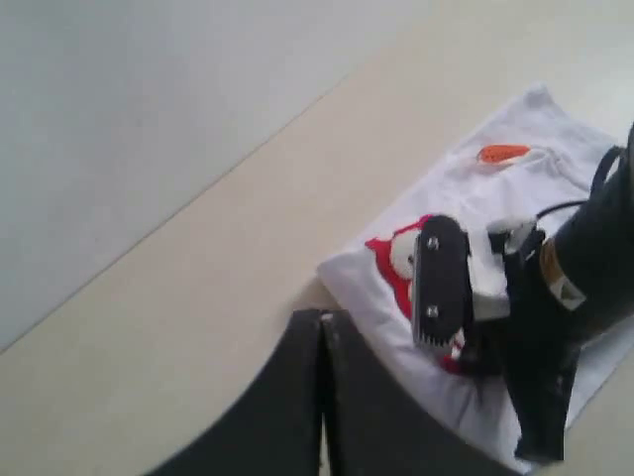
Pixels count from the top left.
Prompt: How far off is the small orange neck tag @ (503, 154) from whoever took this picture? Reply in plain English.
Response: Somewhere near 52.5 centimeters.

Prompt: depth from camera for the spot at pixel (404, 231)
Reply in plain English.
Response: 46.7 centimeters.

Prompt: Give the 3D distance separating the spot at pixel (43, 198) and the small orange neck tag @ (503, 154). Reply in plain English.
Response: It's about 44.4 centimeters.

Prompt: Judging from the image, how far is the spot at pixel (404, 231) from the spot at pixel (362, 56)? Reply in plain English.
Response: That's roughly 27.8 centimeters.

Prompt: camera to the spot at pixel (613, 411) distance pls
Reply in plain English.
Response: Close to 37.8 centimeters.

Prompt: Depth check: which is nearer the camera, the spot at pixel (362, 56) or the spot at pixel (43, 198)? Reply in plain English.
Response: The spot at pixel (43, 198), it seems.

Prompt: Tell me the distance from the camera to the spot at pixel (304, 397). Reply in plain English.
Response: The spot at pixel (304, 397) sits about 7.8 centimeters away.

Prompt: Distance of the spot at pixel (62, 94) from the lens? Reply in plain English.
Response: It's roughly 36.7 centimeters from the lens.

